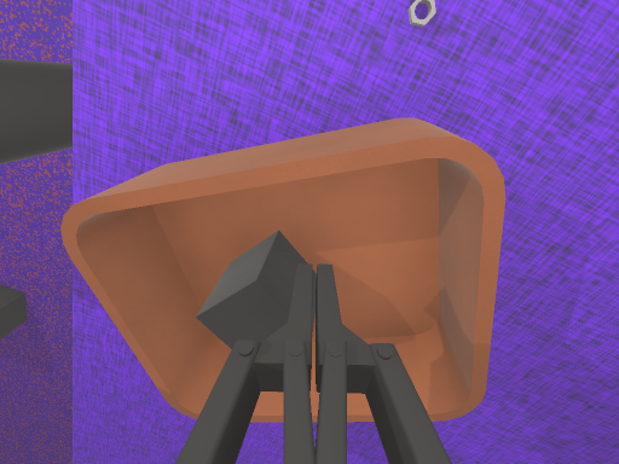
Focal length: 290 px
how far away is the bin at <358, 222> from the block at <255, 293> 73mm
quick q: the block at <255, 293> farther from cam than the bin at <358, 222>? No
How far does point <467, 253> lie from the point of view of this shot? 123mm
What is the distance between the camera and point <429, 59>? 131mm
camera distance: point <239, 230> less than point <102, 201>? No
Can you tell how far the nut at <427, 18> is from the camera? 120mm
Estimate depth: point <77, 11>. 138mm
